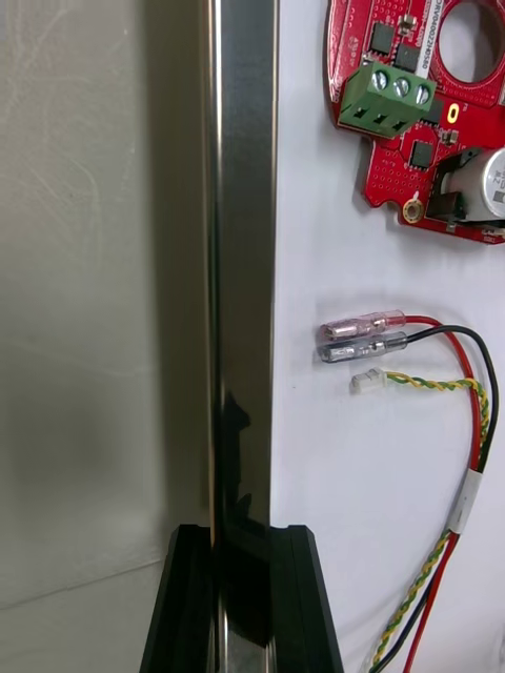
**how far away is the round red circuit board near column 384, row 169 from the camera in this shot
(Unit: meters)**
0.109 m.

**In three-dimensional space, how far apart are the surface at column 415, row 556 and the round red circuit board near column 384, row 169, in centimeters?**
13.5 cm.

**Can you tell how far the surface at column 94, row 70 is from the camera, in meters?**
0.081 m.

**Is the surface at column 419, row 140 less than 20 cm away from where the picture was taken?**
Yes.

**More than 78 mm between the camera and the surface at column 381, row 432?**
Yes.

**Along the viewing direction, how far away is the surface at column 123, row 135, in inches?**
3.4 in.

